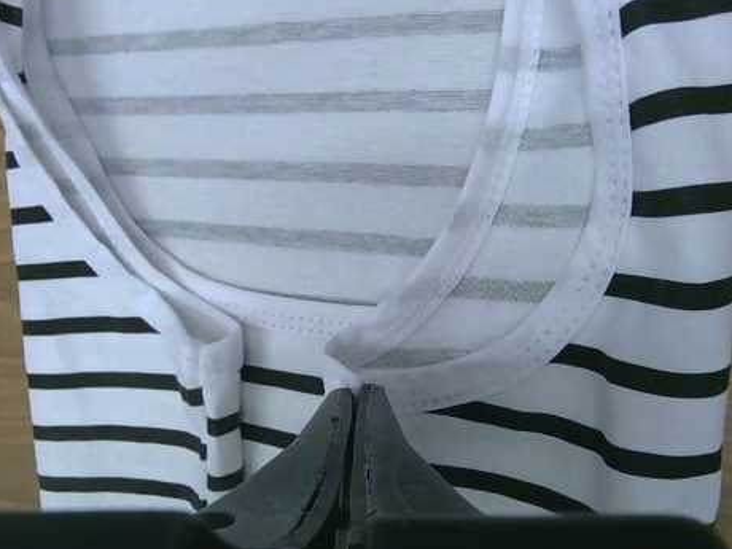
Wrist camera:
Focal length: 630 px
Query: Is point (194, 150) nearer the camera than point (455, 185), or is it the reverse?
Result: point (455, 185)
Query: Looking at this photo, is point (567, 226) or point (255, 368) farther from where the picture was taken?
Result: point (255, 368)
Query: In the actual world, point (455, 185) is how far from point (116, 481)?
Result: 14.7 cm
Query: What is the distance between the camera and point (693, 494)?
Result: 13.5 cm
